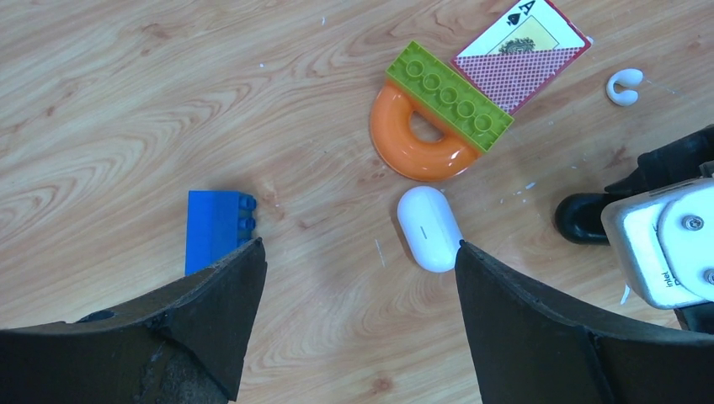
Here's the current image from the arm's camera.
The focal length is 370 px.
[request] Which direction, left or right, aligns the end effector with the green brick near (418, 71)?
[reply] right
[request] Which direction, left or right, aligns the end effector with the white earbud?
[reply] right
[request] Which direction, left or right, aligns the end effector with the playing card?
[reply] right
[request] How far is the playing card from where the picture was taken?
[reply] about 0.277 metres
[request] how far in front of the tool tip is the green brick, along the approach
[reply] about 0.168 metres
[request] Work out how far the white earbud is from the camera's viewpoint.
[reply] about 0.281 metres
